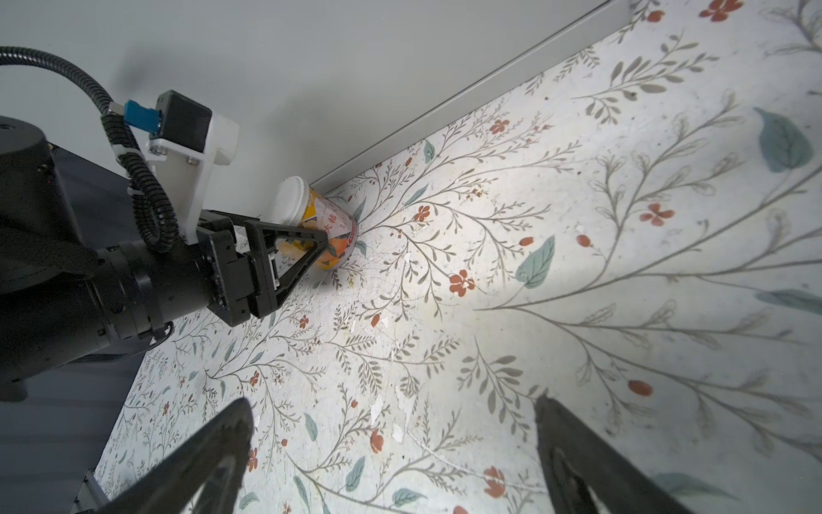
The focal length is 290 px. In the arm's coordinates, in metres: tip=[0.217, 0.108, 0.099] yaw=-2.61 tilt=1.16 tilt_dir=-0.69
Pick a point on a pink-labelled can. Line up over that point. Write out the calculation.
Pink-labelled can: at (301, 207)
Going straight down, the gripper lands at: (495, 426)
Error right in the image ~ -0.119 m
Error up in the image ~ 0.159 m
Image right, in the arm's axes = (cos(yaw), sin(yaw)) = (cos(-2.61), sin(-2.61)) = (-0.862, -0.507)
Image up, in the arm's axes = (-sin(yaw), cos(yaw)) = (0.507, -0.862)
Move = error right * image right + error up * image up = -0.119 * (-0.862, -0.507) + 0.159 * (0.507, -0.862) = (0.183, -0.077) m
Target = tip + move = (0.217, 0.108) + (0.183, -0.077) = (0.400, 0.031) m
Length of the move = sqrt(0.183**2 + (-0.077)**2) = 0.199 m
Already lined up (within 0.02 m)? 0.199 >= 0.02, so no
